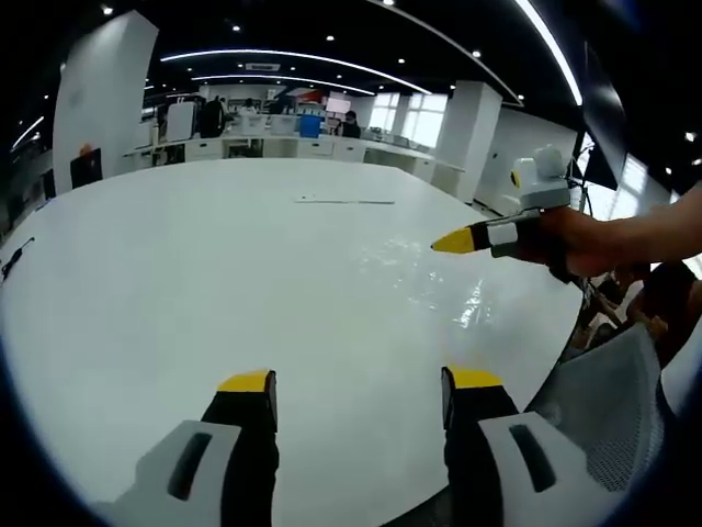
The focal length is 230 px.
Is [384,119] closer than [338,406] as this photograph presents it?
No

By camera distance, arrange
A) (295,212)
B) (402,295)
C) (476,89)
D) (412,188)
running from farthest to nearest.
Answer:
(476,89) > (412,188) > (295,212) > (402,295)

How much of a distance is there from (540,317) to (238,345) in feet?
1.613

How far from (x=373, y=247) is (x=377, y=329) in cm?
19.5

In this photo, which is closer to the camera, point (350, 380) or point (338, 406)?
point (338, 406)

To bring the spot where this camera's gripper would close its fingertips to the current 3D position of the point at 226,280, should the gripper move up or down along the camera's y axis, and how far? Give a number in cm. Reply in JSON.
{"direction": "up", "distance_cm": 3.1}

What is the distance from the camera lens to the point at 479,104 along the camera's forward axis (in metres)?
2.804

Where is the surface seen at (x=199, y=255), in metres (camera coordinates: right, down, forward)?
(-0.255, -0.017, 0.311)

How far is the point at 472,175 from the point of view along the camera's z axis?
3.558 meters

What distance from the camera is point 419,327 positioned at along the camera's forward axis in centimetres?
28.0

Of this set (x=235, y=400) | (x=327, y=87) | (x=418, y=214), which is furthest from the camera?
(x=327, y=87)

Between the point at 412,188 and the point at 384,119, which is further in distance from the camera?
the point at 384,119

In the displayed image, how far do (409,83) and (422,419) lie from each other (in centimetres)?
582.7

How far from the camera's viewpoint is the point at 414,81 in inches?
156.60

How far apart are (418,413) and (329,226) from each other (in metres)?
0.377

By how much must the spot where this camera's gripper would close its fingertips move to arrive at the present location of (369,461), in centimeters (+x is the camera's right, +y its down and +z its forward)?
(1.2, 10.8, 1.4)

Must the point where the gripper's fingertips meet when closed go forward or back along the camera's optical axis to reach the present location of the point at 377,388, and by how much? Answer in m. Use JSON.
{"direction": "forward", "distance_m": 0.078}

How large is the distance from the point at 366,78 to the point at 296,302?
6555mm

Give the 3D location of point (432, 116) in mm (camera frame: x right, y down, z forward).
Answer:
(1712, -3396, 4315)

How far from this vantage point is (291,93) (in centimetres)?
479.9

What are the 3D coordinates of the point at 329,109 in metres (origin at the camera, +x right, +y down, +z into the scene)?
(-0.533, -2.976, 3.675)

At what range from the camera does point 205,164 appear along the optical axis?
2.696 ft

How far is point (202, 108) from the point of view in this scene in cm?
138.4

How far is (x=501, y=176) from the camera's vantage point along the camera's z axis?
368.9 centimetres

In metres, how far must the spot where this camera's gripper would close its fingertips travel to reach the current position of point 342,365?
0.107

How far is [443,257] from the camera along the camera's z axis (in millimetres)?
453

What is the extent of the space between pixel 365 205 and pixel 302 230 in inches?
9.45
